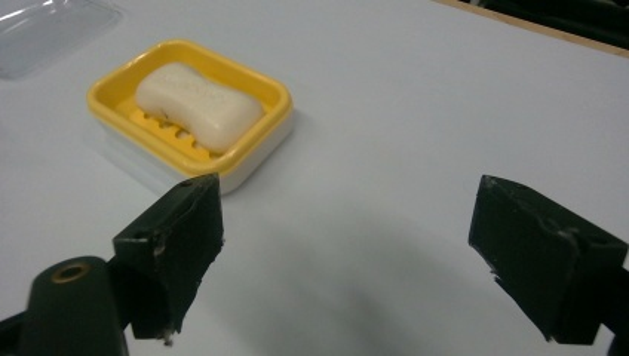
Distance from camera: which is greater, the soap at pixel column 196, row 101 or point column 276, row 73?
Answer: point column 276, row 73
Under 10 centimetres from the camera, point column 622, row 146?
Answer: no
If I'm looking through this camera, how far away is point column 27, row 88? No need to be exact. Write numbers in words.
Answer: twenty-eight centimetres
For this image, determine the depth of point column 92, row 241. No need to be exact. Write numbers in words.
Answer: twenty centimetres
